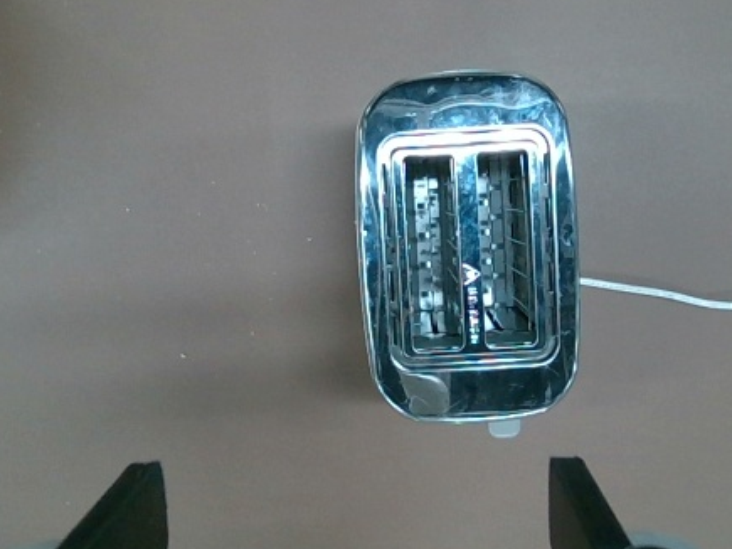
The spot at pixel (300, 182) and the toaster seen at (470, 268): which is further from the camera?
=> the spot at pixel (300, 182)
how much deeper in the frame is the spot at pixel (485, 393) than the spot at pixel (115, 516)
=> about 339 mm
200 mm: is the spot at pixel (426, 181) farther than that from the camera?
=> yep
